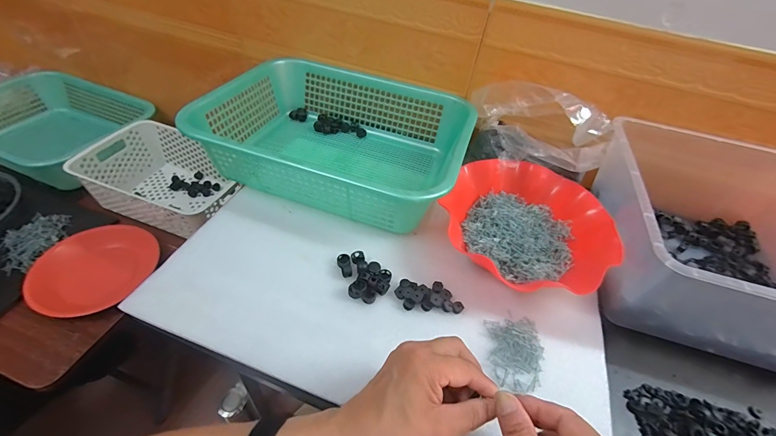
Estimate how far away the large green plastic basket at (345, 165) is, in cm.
55.8
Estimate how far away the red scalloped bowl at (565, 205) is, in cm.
47.9
